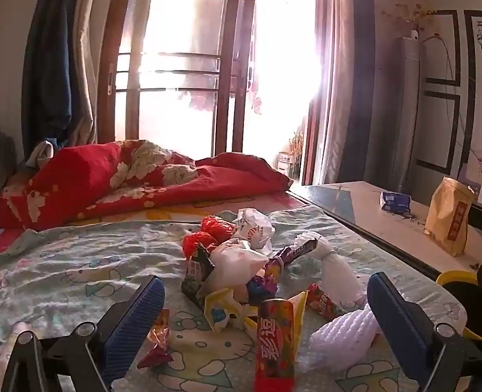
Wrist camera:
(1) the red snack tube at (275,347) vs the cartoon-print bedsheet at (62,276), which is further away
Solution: The cartoon-print bedsheet
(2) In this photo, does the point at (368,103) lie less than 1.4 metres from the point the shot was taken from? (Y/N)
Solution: N
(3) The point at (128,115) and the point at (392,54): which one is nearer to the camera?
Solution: The point at (128,115)
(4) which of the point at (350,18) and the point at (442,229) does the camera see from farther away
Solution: The point at (350,18)
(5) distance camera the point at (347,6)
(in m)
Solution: 1.51 metres
